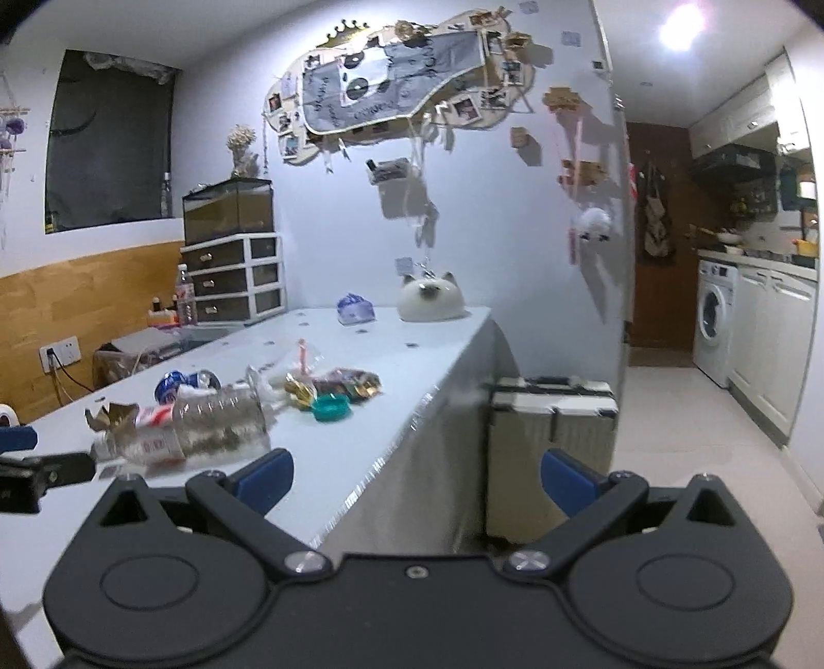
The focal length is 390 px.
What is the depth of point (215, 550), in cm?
5.4
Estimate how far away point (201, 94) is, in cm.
120.4
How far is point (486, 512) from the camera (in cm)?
109.0
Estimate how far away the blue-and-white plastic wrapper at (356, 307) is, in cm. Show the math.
True size ≈ 9.6 cm
Edge pixels: (337, 311), (372, 305)
Size in pixels = √((372 - 337)² + (311 - 305)²) = 36 px
Depth = focal length · true size / size in pixels = 390 · 9.6 / 36 = 104.0 cm
